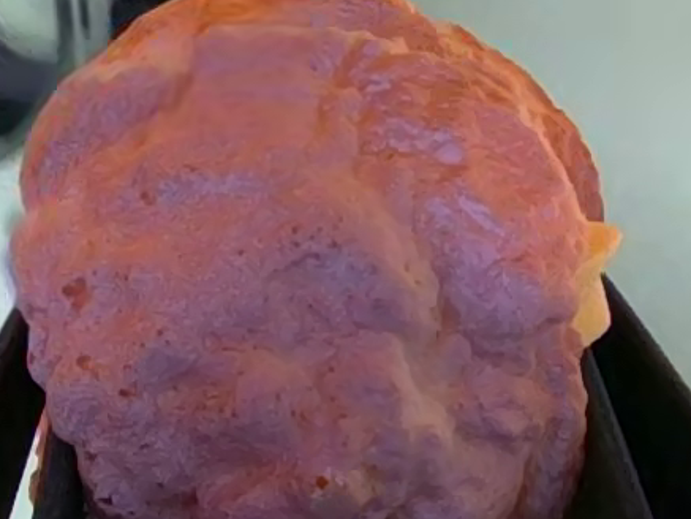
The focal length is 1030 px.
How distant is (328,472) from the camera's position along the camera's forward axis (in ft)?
0.302

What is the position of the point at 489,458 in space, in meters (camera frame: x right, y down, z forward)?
(0.013, 0.019, 0.098)

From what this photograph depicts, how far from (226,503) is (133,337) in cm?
1.8

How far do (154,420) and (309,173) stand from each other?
0.027 metres

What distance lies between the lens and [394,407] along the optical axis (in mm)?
93

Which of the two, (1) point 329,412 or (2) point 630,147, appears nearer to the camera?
(1) point 329,412

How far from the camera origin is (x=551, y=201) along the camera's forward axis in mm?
100

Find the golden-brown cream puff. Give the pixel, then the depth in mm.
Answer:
(313,322), 93 mm

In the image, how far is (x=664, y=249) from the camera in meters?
0.247

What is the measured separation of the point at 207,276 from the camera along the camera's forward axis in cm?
9.3

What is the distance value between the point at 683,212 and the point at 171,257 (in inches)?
6.88

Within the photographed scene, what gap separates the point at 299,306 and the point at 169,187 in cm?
1.7

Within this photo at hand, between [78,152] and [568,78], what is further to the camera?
[568,78]

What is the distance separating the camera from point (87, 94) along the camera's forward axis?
0.105 metres

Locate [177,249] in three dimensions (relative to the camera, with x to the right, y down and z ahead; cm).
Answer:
(-1.6, -0.1, 9.5)

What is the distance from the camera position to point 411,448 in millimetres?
93

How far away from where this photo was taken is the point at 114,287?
95 millimetres
